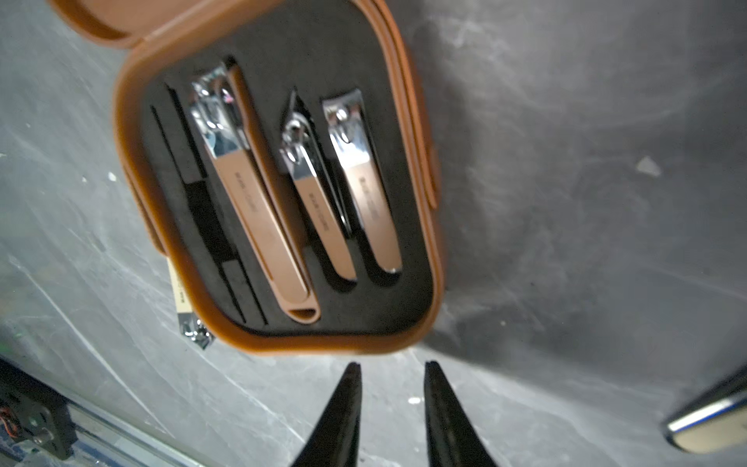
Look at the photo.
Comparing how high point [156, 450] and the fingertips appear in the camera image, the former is lower.
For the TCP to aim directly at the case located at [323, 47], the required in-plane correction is 1.6 cm to the left and 9.7 cm up.
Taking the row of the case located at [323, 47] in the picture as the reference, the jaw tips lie below it.
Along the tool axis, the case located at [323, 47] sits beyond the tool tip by 2.2 cm.
